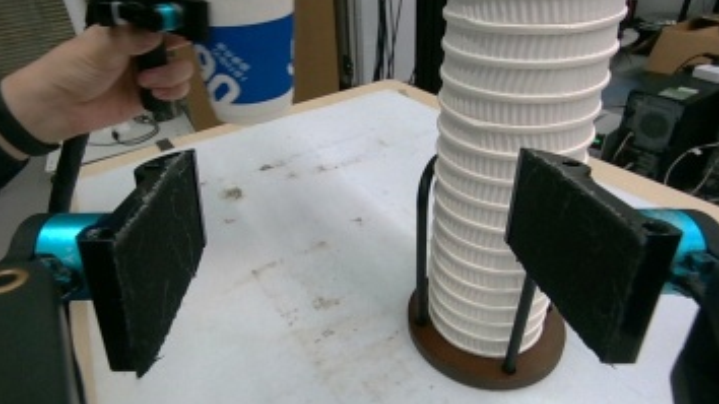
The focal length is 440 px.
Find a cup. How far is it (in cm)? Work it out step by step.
Location: (244, 53)
Edges: (195, 44), (293, 44)
Size in pixels = 293 − 195 = 98 px
Physical size ≈ 6.2 cm
Distance = focal length × physical size ÷ size in pixels = 440 × 6.2 ÷ 98 = 27.8 cm
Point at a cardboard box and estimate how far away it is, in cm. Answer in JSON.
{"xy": [711, 33], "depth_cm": 214.8}
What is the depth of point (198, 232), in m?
0.11
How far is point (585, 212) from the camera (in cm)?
8.3
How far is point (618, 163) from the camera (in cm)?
153.2
